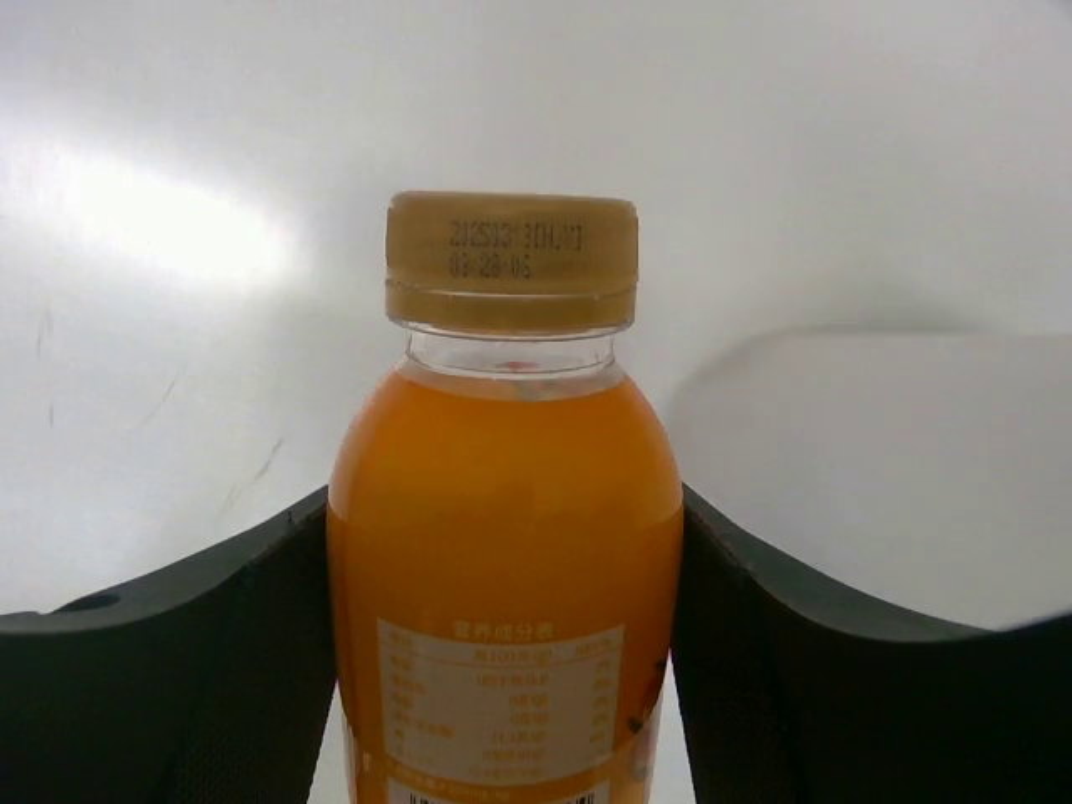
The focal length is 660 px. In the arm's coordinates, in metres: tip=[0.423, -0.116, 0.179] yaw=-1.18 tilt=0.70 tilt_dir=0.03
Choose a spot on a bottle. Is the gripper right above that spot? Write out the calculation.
Bottle: at (505, 493)
Spot straight below the gripper: (509, 481)
Offset right in the picture ≈ -0.013 m
Offset up in the picture ≈ 0.017 m
Picture right, in the arm's axes = (cos(yaw), sin(yaw)) = (cos(-1.18), sin(-1.18)) = (0.381, -0.925)
Picture up, in the arm's axes = (-sin(yaw), cos(yaw)) = (0.925, 0.381)
Move = offset right × picture right + offset up × picture up = -0.013 × (0.381, -0.925) + 0.017 × (0.925, 0.381) = (0.011, 0.019) m
New position = tip + move = (0.423, -0.116) + (0.011, 0.019) = (0.434, -0.097) m
Distance to move = √(0.011² + 0.019²) = 0.022 m
Lined up (within 0.02 m)? 0.022 ≥ 0.02, so no
